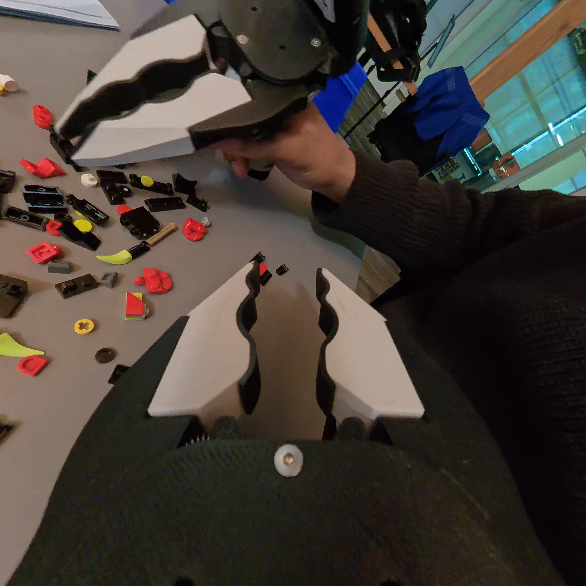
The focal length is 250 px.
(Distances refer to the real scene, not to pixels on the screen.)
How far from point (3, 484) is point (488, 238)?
0.412 meters

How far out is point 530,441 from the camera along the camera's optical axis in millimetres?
149

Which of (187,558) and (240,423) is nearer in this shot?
(187,558)

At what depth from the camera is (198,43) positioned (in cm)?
14.0

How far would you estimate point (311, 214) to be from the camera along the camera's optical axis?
32.9 centimetres

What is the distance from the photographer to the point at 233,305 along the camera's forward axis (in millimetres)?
100

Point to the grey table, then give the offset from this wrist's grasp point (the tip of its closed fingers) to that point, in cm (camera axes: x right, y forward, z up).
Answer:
(253, 228), offset (-3.9, 9.2, 4.9)

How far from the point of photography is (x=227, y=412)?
0.067 meters

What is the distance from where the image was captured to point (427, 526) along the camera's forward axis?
1.65 inches

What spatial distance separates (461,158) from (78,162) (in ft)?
20.330

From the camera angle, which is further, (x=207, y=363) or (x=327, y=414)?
(x=327, y=414)

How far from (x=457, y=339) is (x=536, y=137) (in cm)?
619.4

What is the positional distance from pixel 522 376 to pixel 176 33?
303 mm

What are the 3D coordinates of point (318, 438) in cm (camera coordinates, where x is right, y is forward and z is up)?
(2.0, 19.7, -11.6)

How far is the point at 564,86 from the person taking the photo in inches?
149.72

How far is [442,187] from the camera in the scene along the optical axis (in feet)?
0.925

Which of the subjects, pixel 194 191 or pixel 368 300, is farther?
pixel 368 300

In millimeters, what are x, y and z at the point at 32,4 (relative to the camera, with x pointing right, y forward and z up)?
(-189, 178, 209)
